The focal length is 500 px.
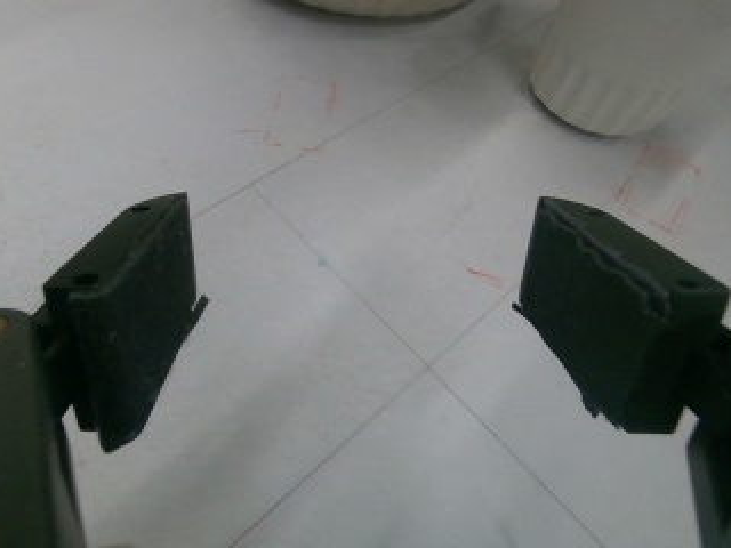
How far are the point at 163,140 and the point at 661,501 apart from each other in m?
0.205

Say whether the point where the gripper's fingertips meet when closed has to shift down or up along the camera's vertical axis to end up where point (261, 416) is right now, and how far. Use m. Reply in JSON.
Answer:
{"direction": "down", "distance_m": 0.046}

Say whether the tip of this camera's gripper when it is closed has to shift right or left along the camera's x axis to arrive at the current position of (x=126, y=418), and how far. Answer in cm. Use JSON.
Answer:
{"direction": "left", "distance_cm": 3.5}

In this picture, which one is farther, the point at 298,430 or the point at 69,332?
the point at 298,430

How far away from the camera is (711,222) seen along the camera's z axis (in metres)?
0.208

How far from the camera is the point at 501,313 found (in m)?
0.172

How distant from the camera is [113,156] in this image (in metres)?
0.181

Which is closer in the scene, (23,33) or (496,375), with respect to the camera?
(496,375)

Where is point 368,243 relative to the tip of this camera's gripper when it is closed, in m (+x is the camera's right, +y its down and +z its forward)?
(0.005, -0.006, 0.071)

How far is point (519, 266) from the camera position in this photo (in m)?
0.183

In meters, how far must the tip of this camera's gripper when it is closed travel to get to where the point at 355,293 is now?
0.060

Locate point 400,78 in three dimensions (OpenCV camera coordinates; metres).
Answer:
(0.016, -0.089, 0.228)

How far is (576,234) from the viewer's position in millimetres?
93

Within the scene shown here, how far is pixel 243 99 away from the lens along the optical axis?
207 mm

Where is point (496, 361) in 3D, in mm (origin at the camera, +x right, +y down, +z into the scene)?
(41, 28, 162)

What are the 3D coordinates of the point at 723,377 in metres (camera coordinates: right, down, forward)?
(0.050, 0.015, 0.073)

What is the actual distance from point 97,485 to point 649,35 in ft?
0.739

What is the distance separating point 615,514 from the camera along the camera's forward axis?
5.62 inches

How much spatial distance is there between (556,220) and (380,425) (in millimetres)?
78

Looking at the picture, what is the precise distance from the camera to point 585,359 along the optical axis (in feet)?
0.305

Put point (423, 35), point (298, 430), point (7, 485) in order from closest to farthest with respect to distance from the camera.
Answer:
point (7, 485) < point (298, 430) < point (423, 35)

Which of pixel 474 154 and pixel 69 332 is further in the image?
pixel 474 154

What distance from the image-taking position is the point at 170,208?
0.310ft

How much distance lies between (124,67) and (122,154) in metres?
0.052

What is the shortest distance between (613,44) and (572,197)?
0.185ft

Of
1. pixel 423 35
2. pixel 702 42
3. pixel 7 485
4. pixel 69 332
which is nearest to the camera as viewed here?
pixel 7 485
